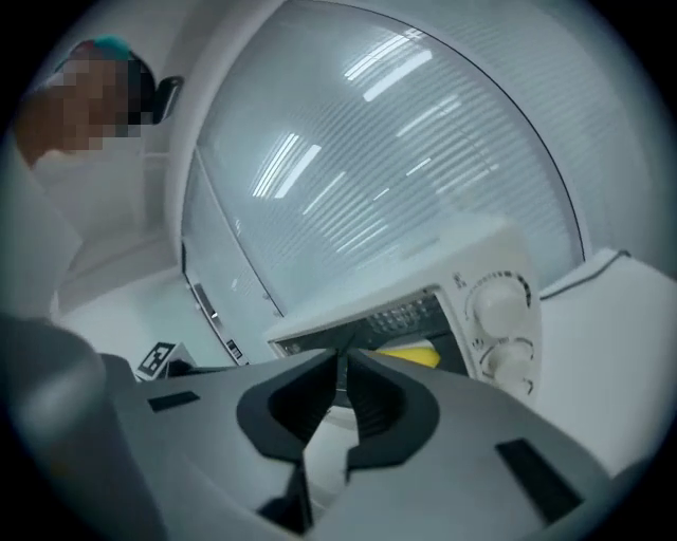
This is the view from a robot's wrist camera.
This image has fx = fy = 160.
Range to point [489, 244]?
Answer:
~0.086 meters
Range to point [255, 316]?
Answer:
~0.892 meters
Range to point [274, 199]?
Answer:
~0.550 meters
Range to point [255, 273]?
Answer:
~0.758 meters
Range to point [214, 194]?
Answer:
~0.769 meters
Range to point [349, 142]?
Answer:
~0.361 meters
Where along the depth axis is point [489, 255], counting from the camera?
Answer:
~0.087 meters
